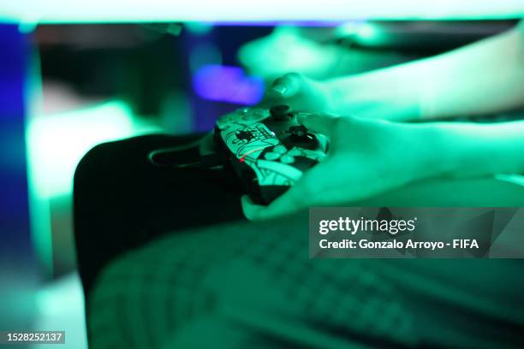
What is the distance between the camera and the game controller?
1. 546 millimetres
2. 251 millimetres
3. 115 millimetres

1. 546 millimetres

